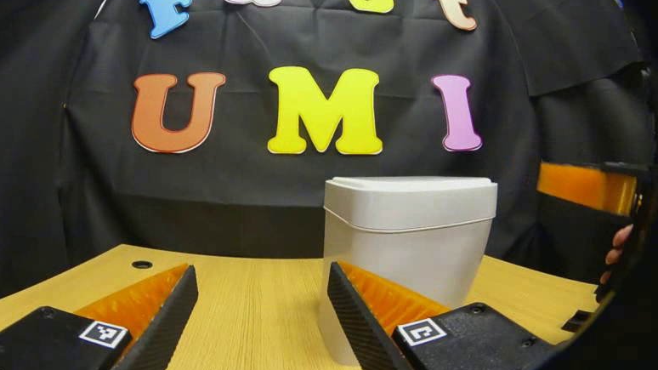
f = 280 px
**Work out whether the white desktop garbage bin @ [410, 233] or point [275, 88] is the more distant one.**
point [275, 88]

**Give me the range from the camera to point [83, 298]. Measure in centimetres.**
29.8

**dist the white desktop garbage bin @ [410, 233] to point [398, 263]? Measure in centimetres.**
3.5

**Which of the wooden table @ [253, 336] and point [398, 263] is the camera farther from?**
wooden table @ [253, 336]

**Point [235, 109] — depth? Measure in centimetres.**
71.7

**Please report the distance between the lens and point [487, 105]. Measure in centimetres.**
81.1

